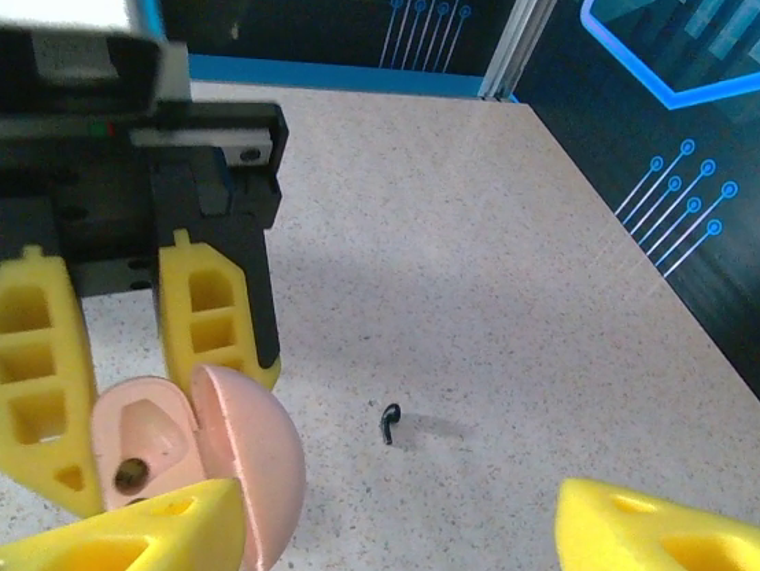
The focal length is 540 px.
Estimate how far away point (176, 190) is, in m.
0.131
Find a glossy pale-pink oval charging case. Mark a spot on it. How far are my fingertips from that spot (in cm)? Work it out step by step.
Where the fingertips would meet: at (399, 505), depth ~ 9.3 cm
Glossy pale-pink oval charging case: at (239, 434), depth ~ 10.7 cm
Ahead = object depth - fingertip depth = 10.7 - 9.3 = 1.4 cm
Right of the fingertips ~ -3.2 cm
Down from the fingertips ~ -0.9 cm
Straight-line distance = sqrt(ahead**2 + right**2 + down**2) = sqrt(1.4**2 + (-3.2)**2 + (-0.9)**2) = 3.6 cm
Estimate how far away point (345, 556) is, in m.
0.359
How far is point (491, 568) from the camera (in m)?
0.381
